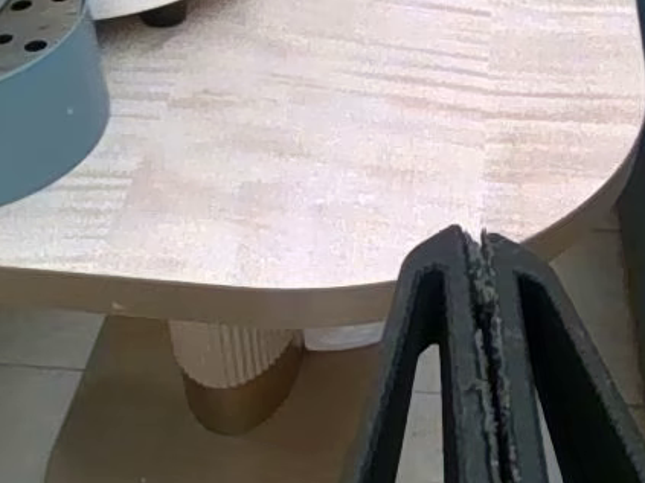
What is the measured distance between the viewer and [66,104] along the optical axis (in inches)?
14.29

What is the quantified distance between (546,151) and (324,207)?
0.09 meters

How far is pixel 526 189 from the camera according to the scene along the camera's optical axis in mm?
346

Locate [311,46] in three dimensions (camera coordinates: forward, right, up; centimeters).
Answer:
(42.1, -0.4, 8.2)

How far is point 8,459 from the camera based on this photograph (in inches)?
42.62

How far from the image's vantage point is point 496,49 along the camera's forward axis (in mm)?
407

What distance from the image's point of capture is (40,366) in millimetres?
1178

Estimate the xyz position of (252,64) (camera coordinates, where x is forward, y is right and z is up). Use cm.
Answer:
(41.6, -2.9, 7.3)

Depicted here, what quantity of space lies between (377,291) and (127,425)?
2.705 ft

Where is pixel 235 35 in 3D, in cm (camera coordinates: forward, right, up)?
(43.3, -3.7, 8.9)

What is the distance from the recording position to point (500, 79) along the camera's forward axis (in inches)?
15.40

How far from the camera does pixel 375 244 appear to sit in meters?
0.33

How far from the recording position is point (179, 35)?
1.437 feet

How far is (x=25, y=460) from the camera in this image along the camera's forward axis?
3.548 ft
